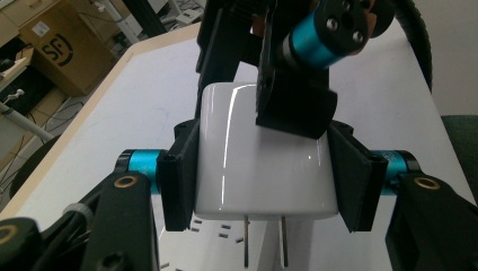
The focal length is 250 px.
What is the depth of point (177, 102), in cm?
37.0
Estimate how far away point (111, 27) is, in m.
2.552
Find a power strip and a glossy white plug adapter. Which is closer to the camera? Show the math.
Power strip: pixel (203, 248), depth ~ 17.6 cm
Glossy white plug adapter: pixel (266, 177), depth ~ 7.9 cm
Depths: 7.9 < 17.6
Closer: glossy white plug adapter
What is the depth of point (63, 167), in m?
0.370
